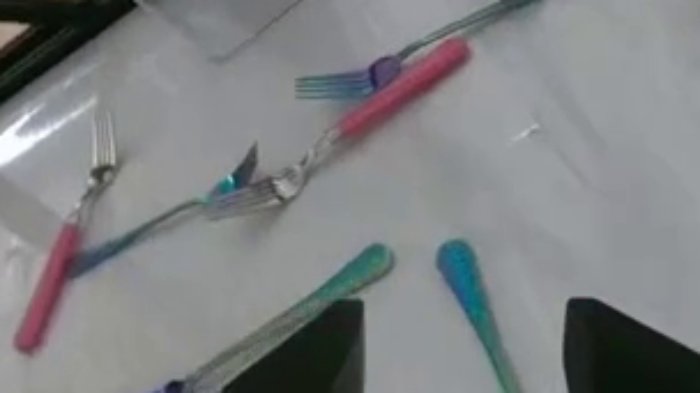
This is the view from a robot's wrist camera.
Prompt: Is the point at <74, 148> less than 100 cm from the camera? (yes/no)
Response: yes

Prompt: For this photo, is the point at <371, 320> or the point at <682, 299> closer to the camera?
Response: point at <682, 299>

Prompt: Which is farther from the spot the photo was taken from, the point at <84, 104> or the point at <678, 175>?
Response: point at <84, 104>

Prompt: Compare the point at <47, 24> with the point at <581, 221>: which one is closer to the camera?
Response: point at <581, 221>

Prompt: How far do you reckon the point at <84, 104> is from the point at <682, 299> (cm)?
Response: 53.8

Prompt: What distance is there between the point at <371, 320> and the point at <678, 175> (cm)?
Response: 16.9

